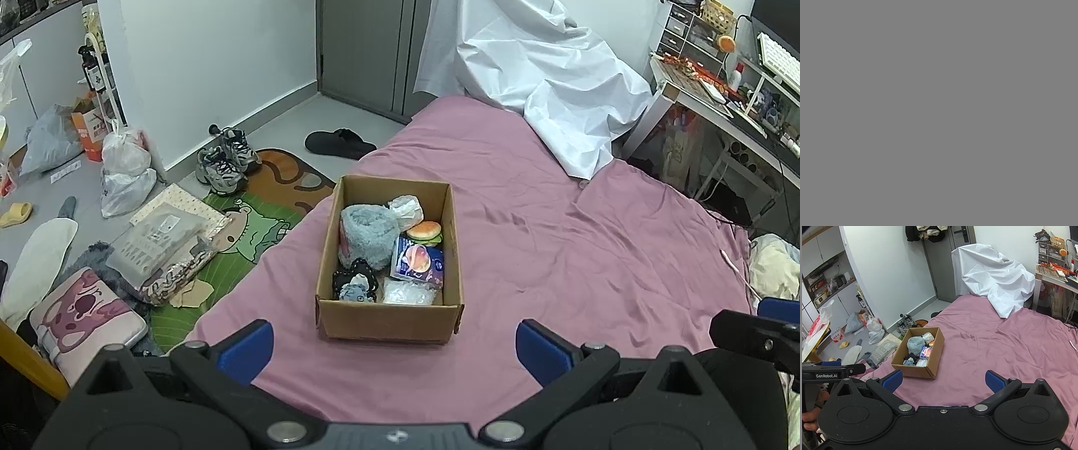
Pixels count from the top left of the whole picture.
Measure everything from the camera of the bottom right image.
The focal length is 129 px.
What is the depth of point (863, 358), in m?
1.296
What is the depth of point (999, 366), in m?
0.426
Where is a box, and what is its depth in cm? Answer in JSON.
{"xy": [914, 371], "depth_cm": 43.9}
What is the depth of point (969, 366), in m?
0.466
